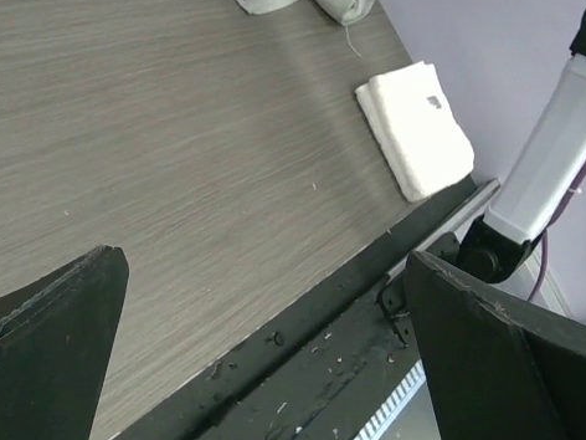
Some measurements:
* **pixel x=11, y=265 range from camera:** 36.1 centimeters
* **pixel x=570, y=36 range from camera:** 70.3 centimeters
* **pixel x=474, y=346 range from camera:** 10.0 centimeters
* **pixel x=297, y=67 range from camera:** 62.4 centimeters
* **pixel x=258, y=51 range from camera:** 59.1 centimeters
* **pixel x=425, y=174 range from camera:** 68.0 centimeters
